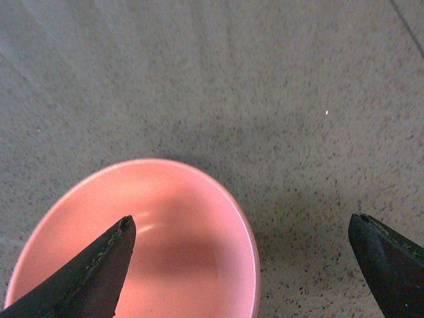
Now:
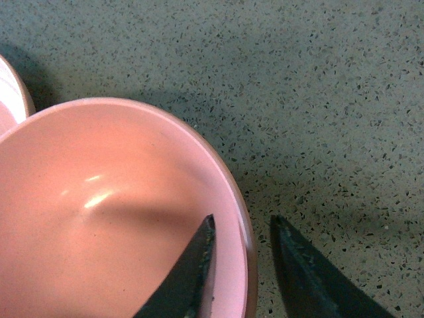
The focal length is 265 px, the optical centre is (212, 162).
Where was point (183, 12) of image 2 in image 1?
[16, 117]
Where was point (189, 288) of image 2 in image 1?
on the gripper
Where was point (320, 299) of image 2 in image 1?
on the gripper
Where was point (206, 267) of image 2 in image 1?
on the gripper
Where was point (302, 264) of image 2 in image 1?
on the gripper
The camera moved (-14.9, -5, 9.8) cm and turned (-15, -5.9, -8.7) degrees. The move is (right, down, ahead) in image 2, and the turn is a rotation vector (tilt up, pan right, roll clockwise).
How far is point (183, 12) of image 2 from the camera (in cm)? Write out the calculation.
In image 1: (16, 117)
Lens distortion: small
Without the rotation = (16, 117) rotated by (15, 5.9, 8.7) degrees = (54, 18)
Disparity in x = 54 - 183 = -129 px
Pixels from centre = 54 - 212 = -158 px
Depth = (focal length × move right - pixels from centre × move ahead) / disparity = (265 × (-14.9) - (-158) × 9.8) / (-129) = (-3948.5 - (-1548.4)) / (-129) = -2400.1 / (-129) = 18.6 cm
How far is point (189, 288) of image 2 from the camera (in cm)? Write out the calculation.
In image 1: it moves with the camera, so can't triangulate
Estimated depth ≈ 6.3 cm
